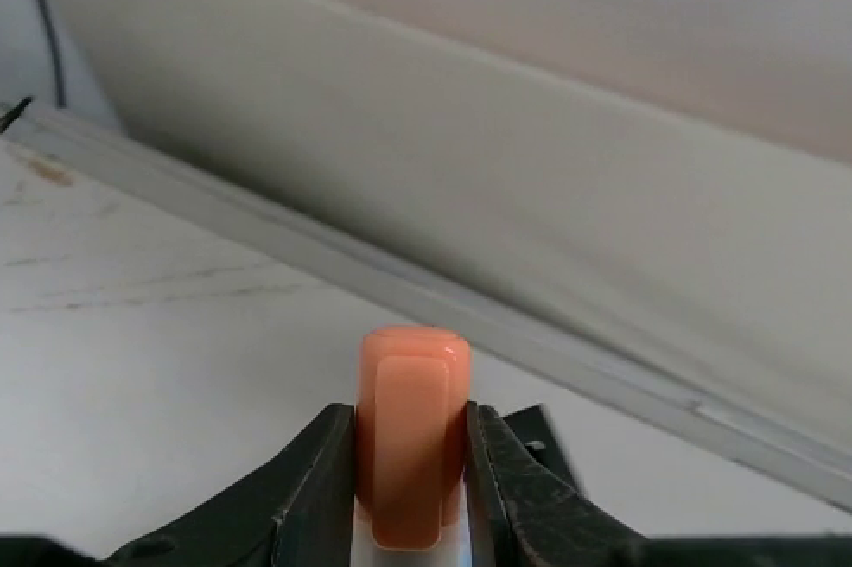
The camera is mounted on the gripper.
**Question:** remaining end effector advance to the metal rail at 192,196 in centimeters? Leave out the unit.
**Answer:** 28.5

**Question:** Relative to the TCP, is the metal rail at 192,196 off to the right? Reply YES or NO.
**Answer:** NO

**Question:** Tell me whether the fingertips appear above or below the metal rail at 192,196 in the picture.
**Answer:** below

